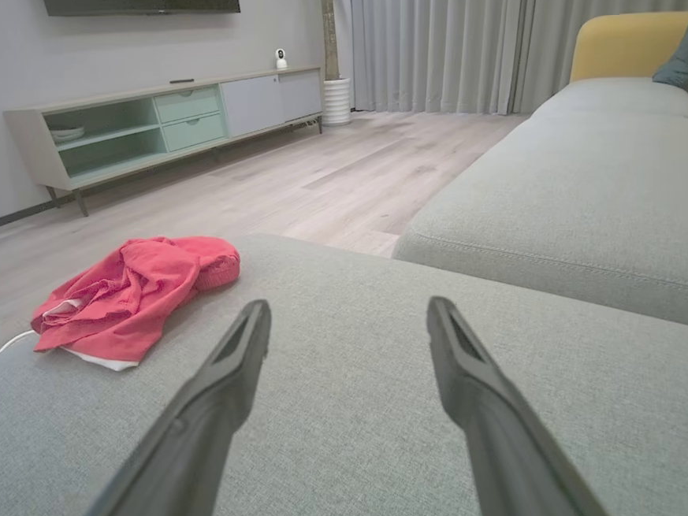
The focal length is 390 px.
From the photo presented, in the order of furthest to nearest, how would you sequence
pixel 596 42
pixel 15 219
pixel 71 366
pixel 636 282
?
pixel 596 42, pixel 15 219, pixel 636 282, pixel 71 366

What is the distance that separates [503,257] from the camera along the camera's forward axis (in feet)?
1.851

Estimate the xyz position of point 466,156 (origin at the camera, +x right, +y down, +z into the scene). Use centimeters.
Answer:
(72.1, -59.5, 231.2)

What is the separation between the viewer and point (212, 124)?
7.892 ft

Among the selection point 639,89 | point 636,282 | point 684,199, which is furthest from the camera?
point 639,89

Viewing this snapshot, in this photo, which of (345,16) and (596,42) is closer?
(596,42)

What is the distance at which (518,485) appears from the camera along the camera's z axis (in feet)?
0.192

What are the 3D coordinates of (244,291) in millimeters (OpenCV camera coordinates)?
(-112, 39, 435)

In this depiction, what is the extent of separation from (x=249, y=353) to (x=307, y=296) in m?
0.328

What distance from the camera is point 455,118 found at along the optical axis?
3.406 metres

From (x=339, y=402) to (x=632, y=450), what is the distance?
0.185 m

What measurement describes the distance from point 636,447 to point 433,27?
3991 millimetres

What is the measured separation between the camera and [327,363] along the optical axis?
12.38 inches

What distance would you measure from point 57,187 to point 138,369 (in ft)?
6.581

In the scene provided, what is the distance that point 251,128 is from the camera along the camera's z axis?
2665 mm

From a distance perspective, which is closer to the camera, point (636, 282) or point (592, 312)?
point (592, 312)

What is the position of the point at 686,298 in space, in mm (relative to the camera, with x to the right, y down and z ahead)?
(413, 49, 454)

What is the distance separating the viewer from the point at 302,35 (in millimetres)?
3342

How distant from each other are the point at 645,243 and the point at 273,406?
1.715 ft

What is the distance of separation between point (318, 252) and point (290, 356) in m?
0.229

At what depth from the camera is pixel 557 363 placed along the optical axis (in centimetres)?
29.3

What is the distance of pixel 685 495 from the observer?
19.4cm

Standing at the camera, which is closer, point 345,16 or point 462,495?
point 462,495
